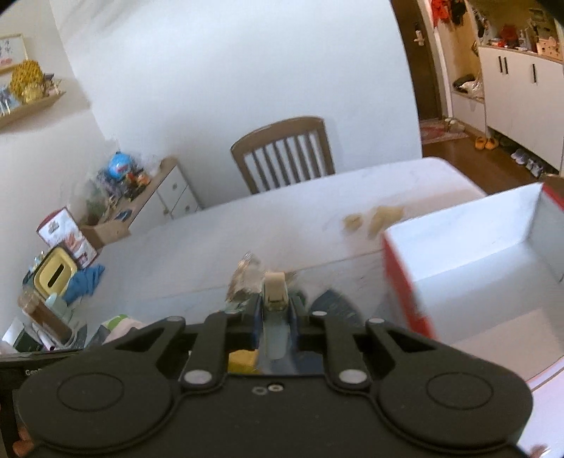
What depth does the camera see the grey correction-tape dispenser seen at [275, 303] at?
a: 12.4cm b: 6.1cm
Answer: a: 12.4cm
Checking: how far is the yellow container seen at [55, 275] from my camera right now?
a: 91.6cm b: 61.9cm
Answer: b: 61.9cm
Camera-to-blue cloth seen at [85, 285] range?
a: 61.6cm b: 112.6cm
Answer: a: 61.6cm
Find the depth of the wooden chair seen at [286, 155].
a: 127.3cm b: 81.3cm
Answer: a: 127.3cm
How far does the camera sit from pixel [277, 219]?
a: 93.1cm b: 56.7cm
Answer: b: 56.7cm
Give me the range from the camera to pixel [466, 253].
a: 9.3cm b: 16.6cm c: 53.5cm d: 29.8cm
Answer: d: 29.8cm
